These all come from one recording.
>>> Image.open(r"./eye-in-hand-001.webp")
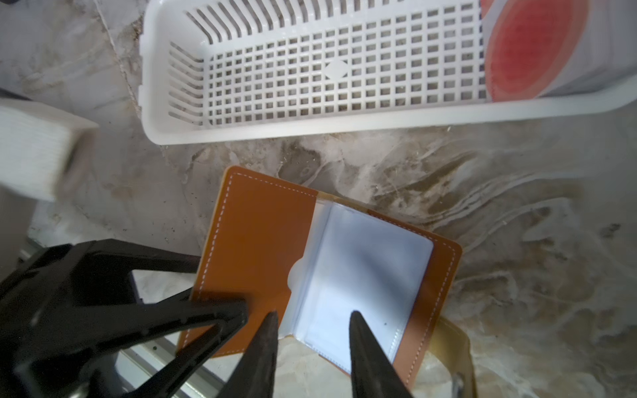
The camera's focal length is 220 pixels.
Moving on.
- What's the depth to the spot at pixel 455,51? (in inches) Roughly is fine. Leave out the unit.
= 5
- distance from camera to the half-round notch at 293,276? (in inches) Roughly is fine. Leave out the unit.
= 6
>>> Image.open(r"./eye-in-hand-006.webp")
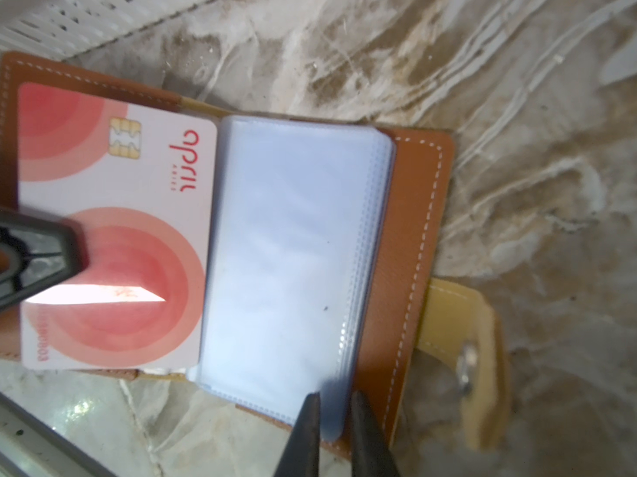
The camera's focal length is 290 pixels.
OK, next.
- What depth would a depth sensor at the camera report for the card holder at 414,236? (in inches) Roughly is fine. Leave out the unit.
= 3
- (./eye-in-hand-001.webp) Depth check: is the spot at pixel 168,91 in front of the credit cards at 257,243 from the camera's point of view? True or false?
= False.
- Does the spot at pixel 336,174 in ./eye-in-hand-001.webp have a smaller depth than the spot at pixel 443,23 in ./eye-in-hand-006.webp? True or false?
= False.
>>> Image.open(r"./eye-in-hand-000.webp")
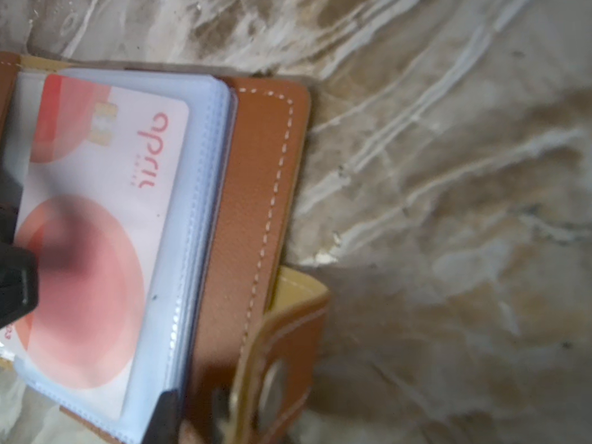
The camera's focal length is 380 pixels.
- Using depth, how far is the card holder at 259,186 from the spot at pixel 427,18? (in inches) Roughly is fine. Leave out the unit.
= 2
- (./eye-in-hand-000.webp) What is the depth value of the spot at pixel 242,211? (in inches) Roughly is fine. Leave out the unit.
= 4
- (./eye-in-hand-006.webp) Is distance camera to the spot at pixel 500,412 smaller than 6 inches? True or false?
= True.
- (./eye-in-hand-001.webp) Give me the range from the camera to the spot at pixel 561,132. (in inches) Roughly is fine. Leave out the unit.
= 5
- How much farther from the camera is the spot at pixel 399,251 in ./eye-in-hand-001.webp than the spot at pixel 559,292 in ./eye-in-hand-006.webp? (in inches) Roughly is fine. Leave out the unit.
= 2
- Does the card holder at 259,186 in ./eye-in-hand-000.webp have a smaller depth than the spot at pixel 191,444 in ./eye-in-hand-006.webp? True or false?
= True.
